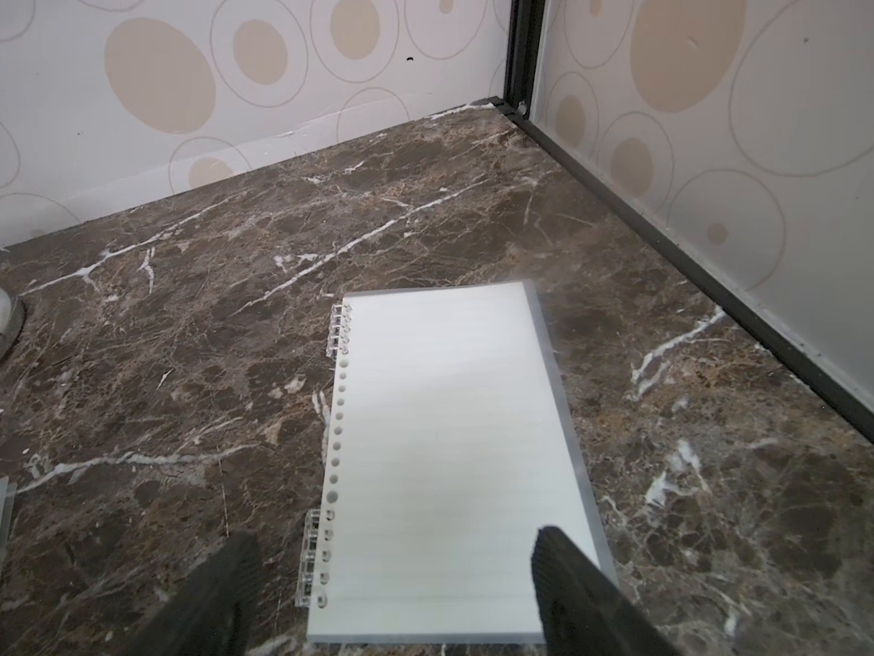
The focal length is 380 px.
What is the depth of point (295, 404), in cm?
26.6
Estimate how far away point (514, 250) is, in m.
0.325
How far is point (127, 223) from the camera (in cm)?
43.2
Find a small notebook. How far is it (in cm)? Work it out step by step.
Position in the image: (452, 467)
Edges: (326, 462), (582, 462)
Size in the image = 582 - 326 = 256 px
Physical size ≈ 15.1 cm
Distance = focal length × physical size / size in the image = 380 × 15.1 / 256 = 22.4 cm
